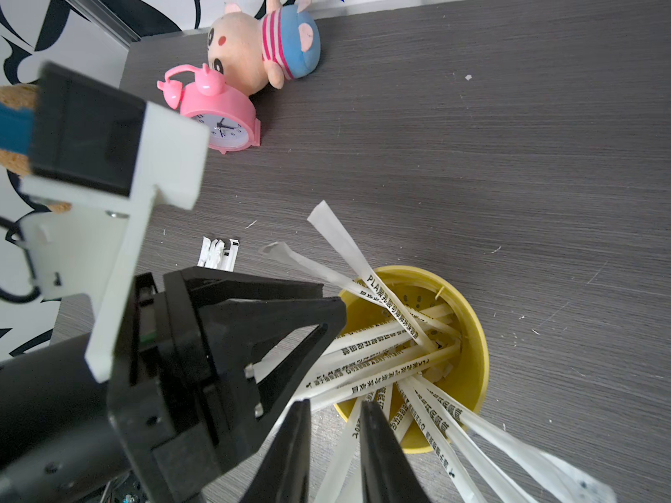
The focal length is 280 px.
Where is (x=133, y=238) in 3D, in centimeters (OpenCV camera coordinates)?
(-6.6, -0.4, 9.3)

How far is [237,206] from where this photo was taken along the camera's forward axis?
46.0 centimetres

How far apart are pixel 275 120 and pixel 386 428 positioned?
1.519 ft

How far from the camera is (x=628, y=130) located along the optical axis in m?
0.288

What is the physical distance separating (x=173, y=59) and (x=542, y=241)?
71.2 cm

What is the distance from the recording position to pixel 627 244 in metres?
0.274

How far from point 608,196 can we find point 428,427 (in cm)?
29.1

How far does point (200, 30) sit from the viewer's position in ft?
1.853

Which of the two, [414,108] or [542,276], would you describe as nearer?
[542,276]

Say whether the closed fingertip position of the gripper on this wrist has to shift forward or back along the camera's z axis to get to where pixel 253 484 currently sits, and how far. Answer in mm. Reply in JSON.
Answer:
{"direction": "back", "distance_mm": 34}

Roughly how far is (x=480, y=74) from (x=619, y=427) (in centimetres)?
38.0

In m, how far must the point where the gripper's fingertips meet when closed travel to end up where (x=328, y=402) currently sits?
0.096

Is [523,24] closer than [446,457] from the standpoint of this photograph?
No

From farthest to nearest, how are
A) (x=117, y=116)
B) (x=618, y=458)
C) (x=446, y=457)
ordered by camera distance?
1. (x=618, y=458)
2. (x=446, y=457)
3. (x=117, y=116)

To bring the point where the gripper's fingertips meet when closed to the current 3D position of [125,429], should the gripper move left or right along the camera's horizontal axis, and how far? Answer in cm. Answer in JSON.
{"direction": "left", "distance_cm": 6.7}

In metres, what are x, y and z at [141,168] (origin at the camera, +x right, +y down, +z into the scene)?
(-0.062, -0.025, 0.091)

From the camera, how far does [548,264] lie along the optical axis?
0.969 ft

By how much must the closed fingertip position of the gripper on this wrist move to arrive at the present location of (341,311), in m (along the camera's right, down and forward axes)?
(0.001, -0.020, 0.063)

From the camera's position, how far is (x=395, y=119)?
38.4cm

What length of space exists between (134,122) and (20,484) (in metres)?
0.121

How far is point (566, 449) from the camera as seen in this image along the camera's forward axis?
10.52 inches

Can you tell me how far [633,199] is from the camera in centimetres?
27.8

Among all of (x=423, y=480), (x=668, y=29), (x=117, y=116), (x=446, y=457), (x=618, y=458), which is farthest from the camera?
(x=668, y=29)

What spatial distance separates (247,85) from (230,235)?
8.24 inches

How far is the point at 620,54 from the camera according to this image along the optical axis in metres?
0.301

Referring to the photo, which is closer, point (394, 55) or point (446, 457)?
point (446, 457)

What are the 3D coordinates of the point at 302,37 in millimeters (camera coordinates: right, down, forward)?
(-45, -267, 381)
